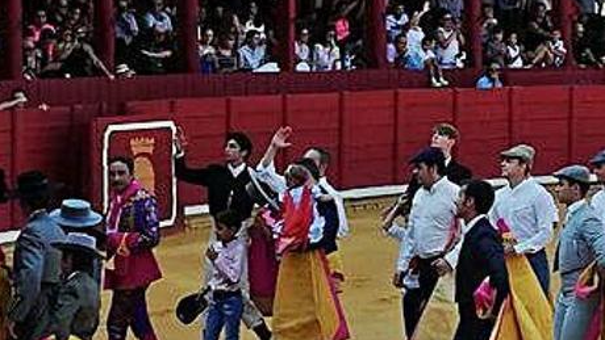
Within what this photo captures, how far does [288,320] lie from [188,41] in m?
13.8

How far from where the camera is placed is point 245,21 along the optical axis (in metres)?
29.8

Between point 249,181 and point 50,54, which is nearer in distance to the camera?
point 249,181

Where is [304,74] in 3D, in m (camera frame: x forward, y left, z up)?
(27.99, -0.02, 1.11)

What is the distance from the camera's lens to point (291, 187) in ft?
45.5

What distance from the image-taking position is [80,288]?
11147 mm

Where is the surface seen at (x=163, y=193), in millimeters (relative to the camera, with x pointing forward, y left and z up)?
(23158, 1328, -227)

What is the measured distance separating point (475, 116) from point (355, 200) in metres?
2.55

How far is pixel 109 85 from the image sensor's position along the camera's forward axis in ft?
82.2

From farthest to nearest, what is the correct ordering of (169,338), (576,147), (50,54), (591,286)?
(576,147), (50,54), (169,338), (591,286)

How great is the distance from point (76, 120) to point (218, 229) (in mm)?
9189

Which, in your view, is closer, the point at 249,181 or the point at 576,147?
the point at 249,181

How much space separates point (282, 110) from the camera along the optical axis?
26509 mm

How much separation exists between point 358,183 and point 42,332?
1603cm

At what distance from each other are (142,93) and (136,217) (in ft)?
39.7

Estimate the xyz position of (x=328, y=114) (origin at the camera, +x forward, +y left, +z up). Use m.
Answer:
(27.14, -0.29, 0.62)

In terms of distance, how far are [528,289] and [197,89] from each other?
14.4 metres

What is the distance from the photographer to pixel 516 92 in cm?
2959

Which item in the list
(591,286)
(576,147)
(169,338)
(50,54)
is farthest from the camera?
(576,147)

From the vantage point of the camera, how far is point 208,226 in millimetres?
24187

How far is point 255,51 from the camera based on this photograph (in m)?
28.1

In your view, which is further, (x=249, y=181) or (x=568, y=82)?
(x=568, y=82)

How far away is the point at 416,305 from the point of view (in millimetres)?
14479
